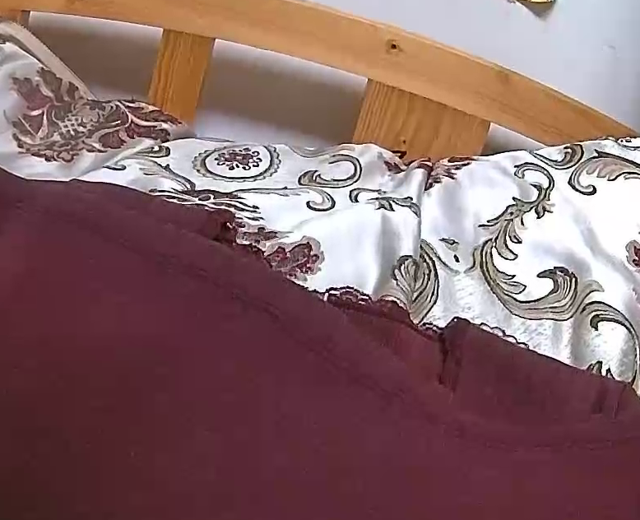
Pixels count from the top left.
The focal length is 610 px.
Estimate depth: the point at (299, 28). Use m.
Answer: The distance from the camera to the point at (299, 28) is 0.519 m.
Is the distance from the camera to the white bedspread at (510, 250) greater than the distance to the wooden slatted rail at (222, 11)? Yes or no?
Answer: No.
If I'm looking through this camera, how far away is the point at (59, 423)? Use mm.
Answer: The camera sees the point at (59, 423) at a depth of 164 mm.
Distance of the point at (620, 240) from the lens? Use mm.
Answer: The distance from the camera to the point at (620, 240) is 373 mm.
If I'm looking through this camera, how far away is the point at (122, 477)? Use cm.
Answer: The point at (122, 477) has a depth from the camera of 15.6 cm.
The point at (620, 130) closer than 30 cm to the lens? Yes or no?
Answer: No.
